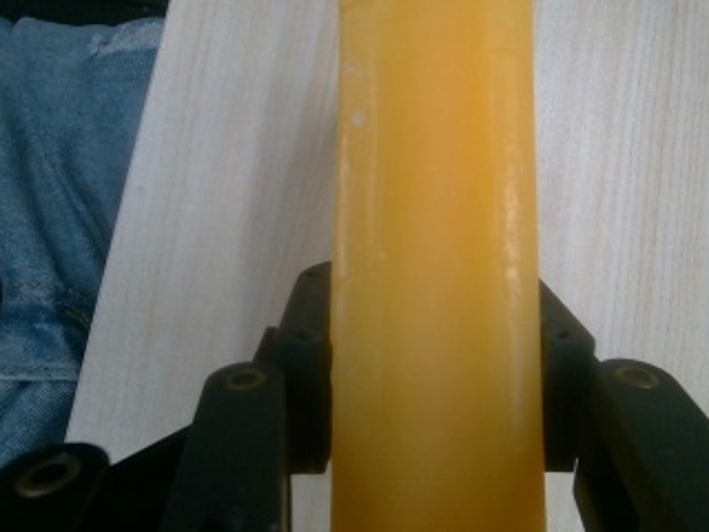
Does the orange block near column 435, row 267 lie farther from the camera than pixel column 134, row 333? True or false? False.
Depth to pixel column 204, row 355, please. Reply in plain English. The depth is 12.9 centimeters.
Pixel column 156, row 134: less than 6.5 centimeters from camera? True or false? False.
